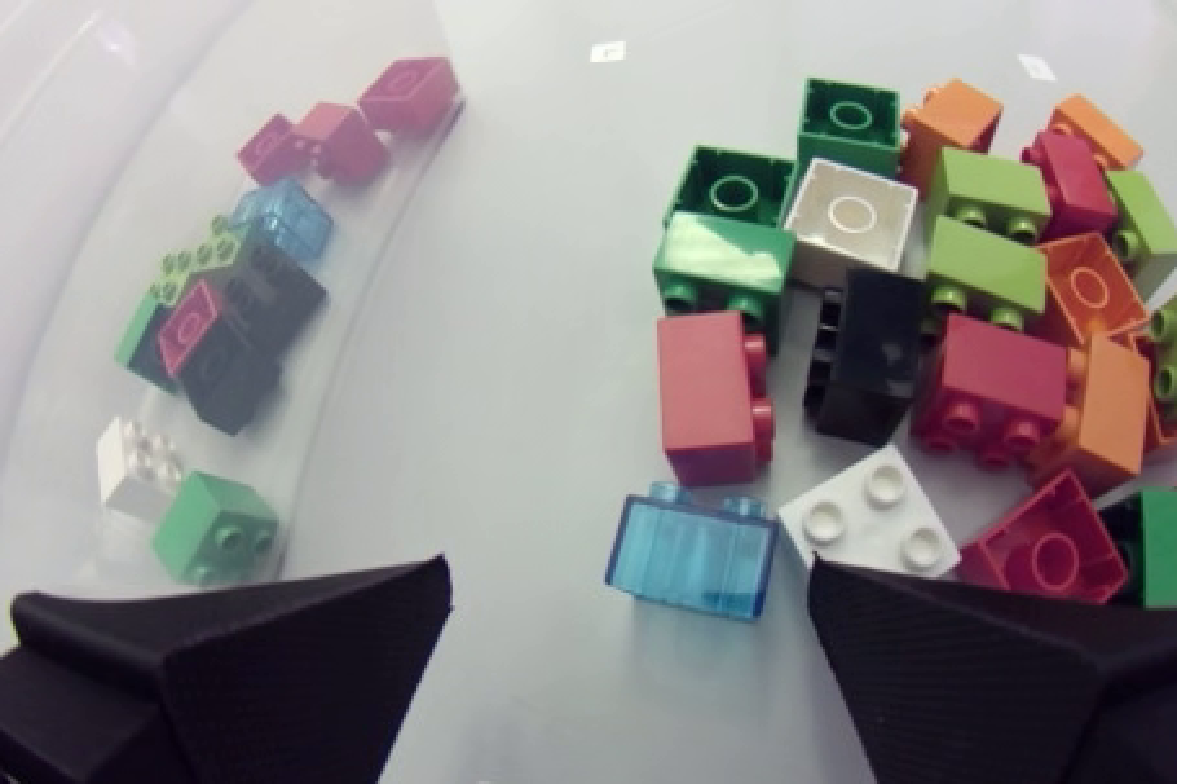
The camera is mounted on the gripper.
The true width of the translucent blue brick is 2 centimetres.
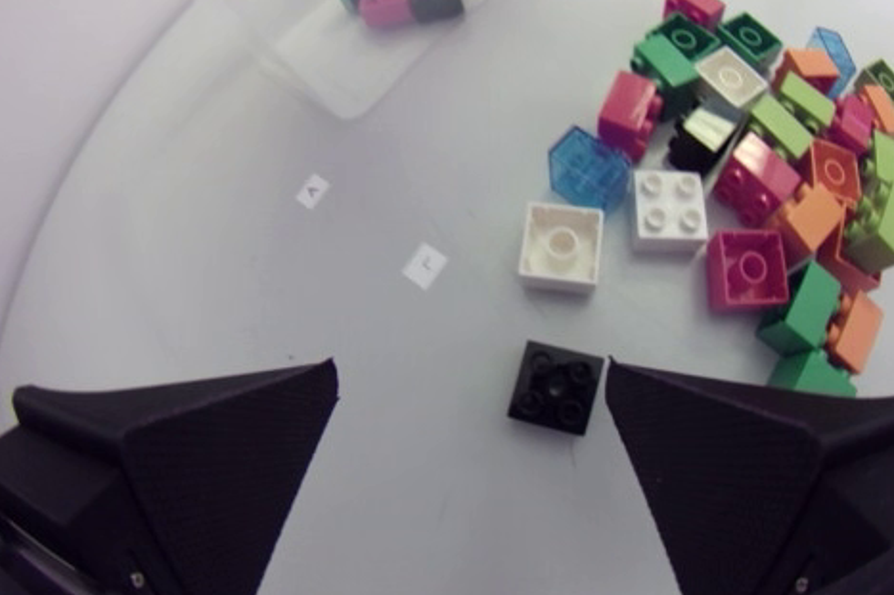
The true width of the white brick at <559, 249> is 3 centimetres.
